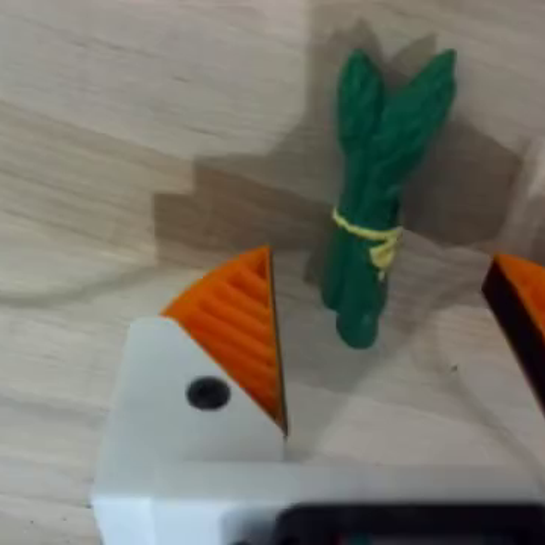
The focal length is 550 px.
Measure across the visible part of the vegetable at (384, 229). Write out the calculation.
True span ≈ 8.8 cm
Edge pixels: (376, 338), (396, 90)
Span in pixels = √((396 - 376)² + (338 - 90)²) = 249 px
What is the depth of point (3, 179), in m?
0.187
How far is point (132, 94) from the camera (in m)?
0.172
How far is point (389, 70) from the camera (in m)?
0.170
